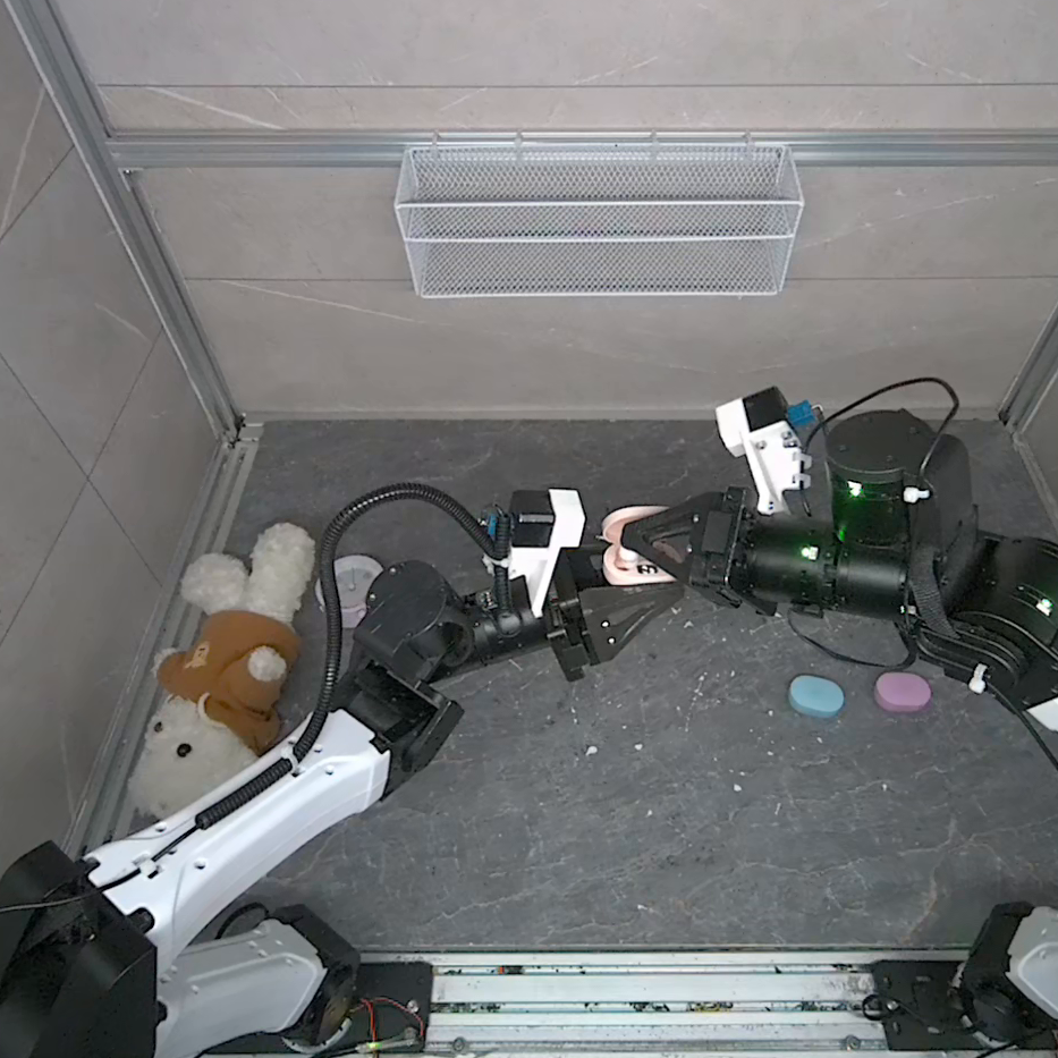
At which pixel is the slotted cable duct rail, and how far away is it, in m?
(659, 1040), 0.741 m
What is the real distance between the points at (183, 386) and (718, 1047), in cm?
103.1
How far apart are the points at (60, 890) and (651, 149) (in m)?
0.830
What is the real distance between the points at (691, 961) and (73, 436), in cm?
82.8
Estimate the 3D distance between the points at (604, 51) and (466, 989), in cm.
93.6
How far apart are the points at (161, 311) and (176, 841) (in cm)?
81.8
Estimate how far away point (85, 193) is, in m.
0.931
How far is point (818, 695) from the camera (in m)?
0.923
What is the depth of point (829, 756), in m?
0.905
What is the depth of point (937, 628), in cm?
43.8
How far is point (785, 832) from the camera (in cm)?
85.4
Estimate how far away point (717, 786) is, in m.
0.882
